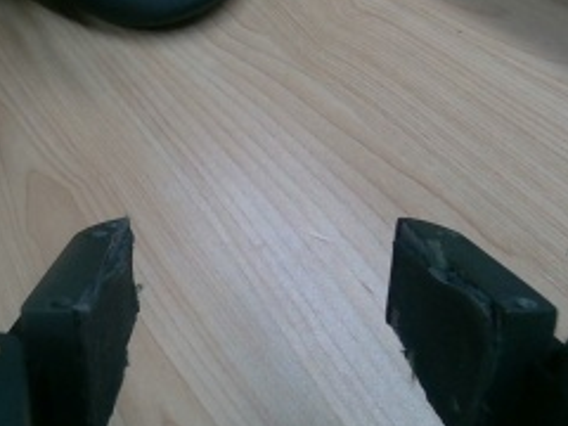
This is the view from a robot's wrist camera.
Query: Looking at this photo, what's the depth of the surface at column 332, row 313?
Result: 17.7 centimetres
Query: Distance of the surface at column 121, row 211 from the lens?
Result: 20.4 centimetres
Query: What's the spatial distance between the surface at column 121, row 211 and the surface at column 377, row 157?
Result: 10.5 centimetres
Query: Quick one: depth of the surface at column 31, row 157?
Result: 22.2 centimetres
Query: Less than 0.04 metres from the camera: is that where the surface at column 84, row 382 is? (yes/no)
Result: no
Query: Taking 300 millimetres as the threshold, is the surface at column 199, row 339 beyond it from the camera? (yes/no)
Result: no
